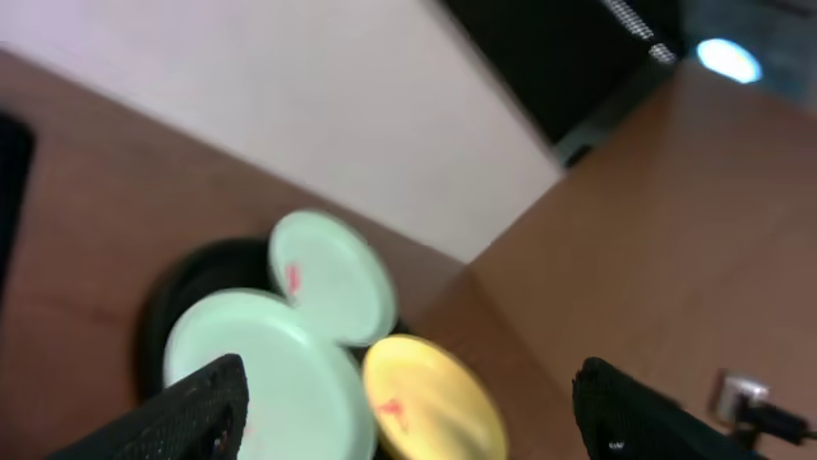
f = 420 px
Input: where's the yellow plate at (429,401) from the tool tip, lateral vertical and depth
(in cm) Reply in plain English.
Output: 2.0 centimeters to the right, 31.4 centimeters down and 27.0 centimeters forward to reach the yellow plate.
